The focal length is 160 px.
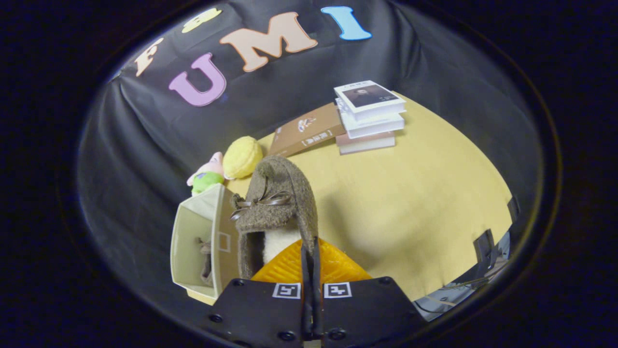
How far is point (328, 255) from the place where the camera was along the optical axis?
108 mm

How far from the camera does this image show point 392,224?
296 millimetres

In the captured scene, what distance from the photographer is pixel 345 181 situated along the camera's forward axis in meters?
0.395

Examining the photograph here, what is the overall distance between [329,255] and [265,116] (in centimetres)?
78.0

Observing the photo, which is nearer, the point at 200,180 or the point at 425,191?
the point at 425,191

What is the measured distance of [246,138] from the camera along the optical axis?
1.787 feet

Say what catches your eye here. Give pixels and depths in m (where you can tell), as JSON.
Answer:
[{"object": "brown book", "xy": [306, 130], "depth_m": 0.483}, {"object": "open cream storage box", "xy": [195, 232], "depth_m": 0.344}, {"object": "pink-green plush", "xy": [207, 175], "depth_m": 0.518}, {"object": "yellow plush", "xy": [242, 157], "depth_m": 0.486}, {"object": "fuzzy brown shoe", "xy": [277, 203]}, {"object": "yellow table", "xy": [410, 203], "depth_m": 0.301}]

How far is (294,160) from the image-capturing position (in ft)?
1.665

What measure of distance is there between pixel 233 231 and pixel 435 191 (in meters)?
0.448

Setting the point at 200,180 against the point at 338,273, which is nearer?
the point at 338,273

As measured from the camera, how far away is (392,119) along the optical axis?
0.366m

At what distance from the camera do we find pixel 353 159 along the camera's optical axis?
0.423 metres

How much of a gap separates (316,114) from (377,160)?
29.0cm

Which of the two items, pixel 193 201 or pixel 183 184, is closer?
pixel 193 201

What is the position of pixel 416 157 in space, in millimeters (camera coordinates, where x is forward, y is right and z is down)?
(350, 274, -69)

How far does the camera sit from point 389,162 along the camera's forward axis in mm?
377

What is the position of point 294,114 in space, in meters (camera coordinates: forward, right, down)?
(0.728, -0.092, -0.378)

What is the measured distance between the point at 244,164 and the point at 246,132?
37.2cm
